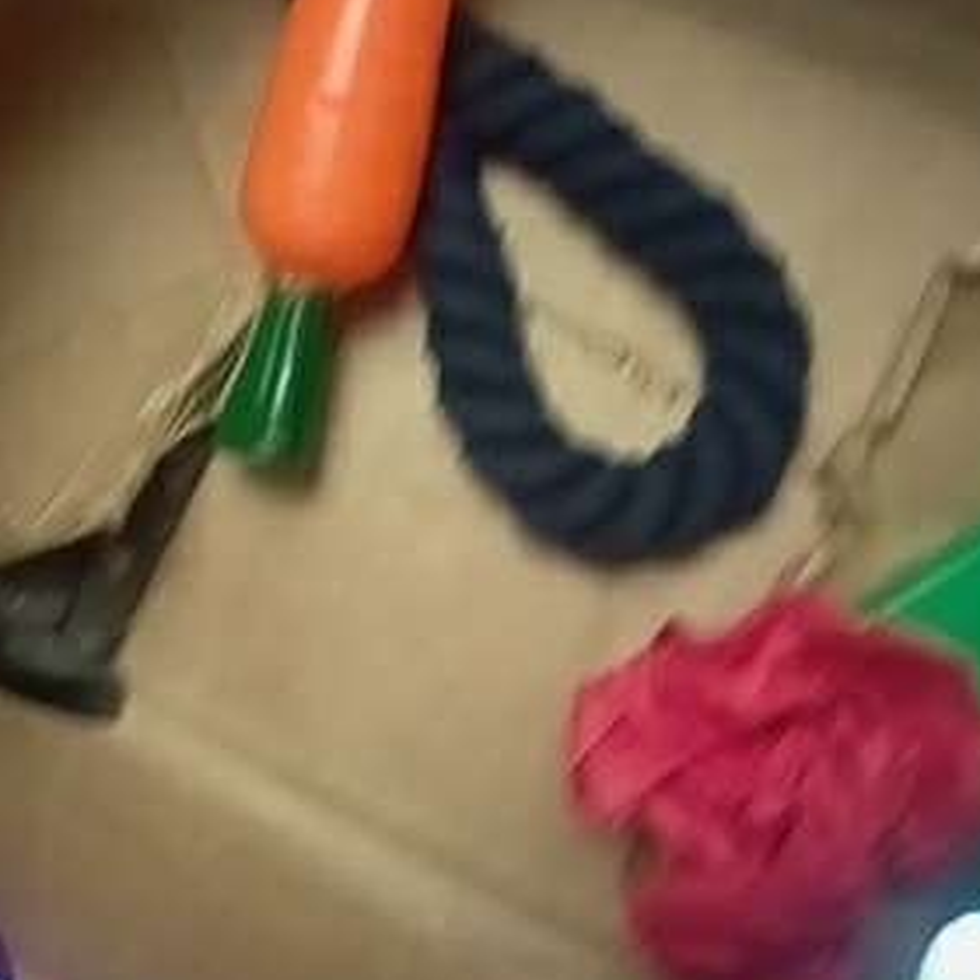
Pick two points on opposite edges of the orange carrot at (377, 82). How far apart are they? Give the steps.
True size ~ 2.8 cm
Endpoints: (275, 57), (438, 98)
Apparent size = sqrt((438 - 275)**2 + (98 - 57)**2) = 168 px
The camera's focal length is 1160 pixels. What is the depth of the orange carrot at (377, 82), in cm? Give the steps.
Depth = focal length * true size / apparent size = 1160 * 2.8 / 168 = 19.3 cm
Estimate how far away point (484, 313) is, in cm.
19.7
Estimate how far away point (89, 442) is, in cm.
22.1
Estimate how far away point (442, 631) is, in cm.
21.0
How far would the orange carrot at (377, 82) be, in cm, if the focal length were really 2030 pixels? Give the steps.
Depth = focal length * true size / apparent size = 2030 * 2.8 / 168 = 33.8 cm
